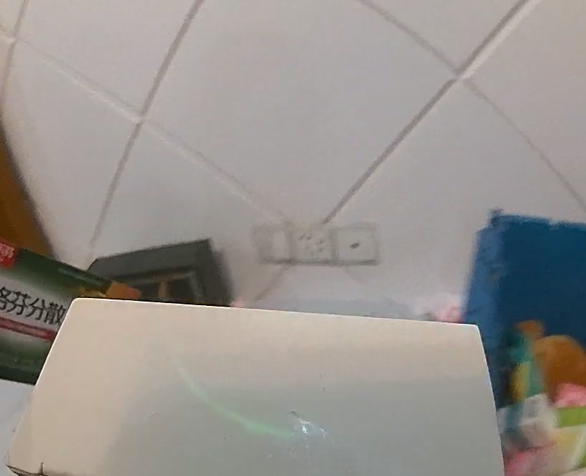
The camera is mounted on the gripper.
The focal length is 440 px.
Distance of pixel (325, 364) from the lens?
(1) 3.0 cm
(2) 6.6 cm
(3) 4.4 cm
(2)
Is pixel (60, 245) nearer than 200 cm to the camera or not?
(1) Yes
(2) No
(1)
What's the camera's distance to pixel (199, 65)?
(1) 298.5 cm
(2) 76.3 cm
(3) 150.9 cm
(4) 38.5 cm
(2)
